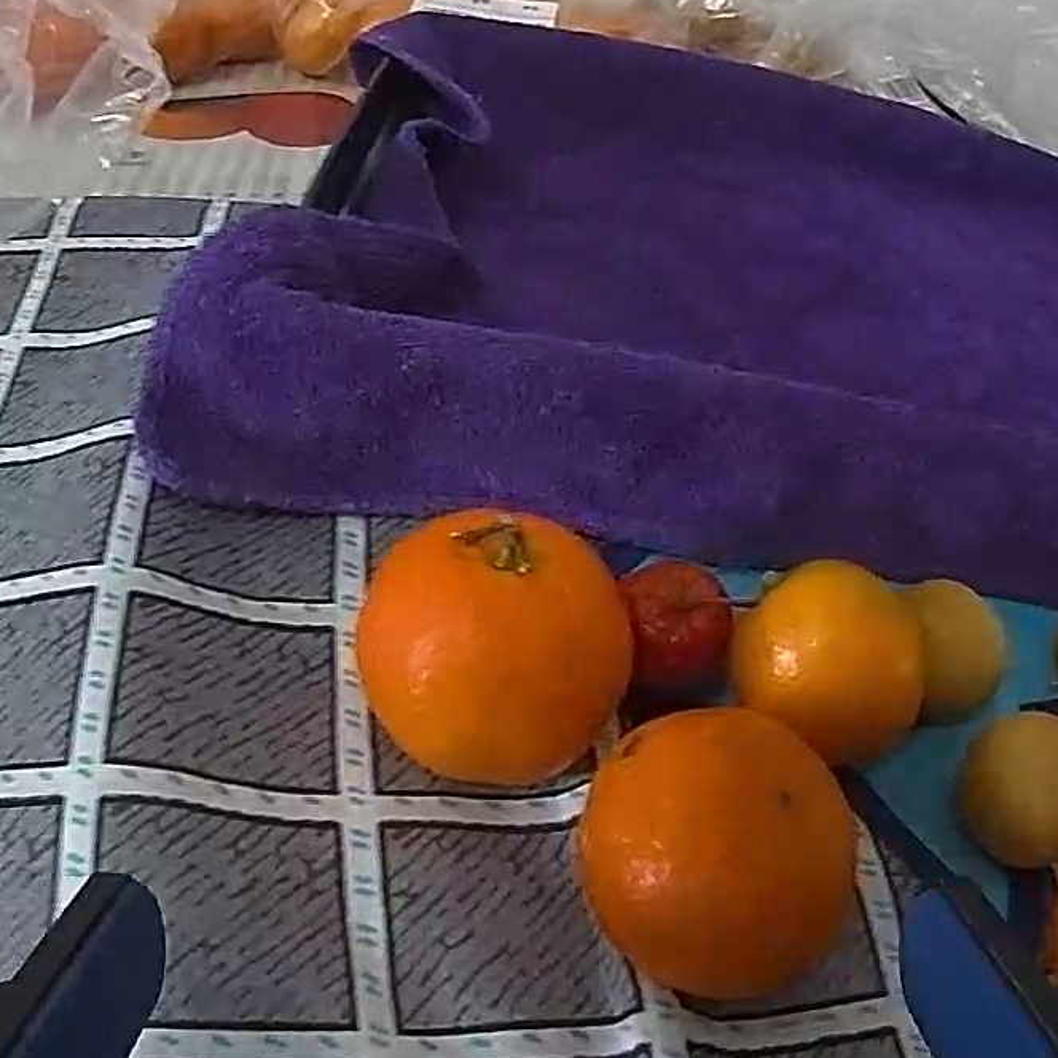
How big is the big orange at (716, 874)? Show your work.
Physical span ≈ 4.0 cm
Opposite edges: (716, 706), (716, 1003)
Span in pixels = 1003 − 706 = 297 px
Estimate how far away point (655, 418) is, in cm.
17.3
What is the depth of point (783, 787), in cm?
12.5
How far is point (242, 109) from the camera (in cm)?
31.2
